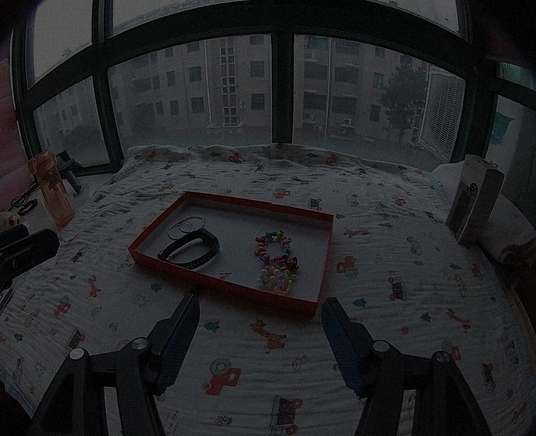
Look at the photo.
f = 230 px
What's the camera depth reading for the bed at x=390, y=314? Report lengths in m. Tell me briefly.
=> About 0.259 metres from the camera.
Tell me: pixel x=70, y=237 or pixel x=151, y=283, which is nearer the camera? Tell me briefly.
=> Pixel x=151, y=283 is nearer the lens.
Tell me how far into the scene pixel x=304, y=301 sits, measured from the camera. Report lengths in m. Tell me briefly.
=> It's roughly 0.252 metres from the lens.
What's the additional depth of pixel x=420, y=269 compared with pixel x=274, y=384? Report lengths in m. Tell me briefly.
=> Around 0.128 metres deeper.
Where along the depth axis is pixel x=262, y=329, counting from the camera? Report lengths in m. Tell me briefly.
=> Roughly 0.251 metres from the viewpoint.
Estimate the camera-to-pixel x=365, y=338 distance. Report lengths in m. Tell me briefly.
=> It's 0.075 metres away.
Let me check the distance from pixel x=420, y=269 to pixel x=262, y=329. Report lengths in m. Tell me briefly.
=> Close to 0.280 metres.
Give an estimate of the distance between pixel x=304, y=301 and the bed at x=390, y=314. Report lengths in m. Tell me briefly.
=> 0.127 metres
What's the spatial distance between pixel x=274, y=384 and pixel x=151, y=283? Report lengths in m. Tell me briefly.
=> Roughly 0.226 metres in a straight line.
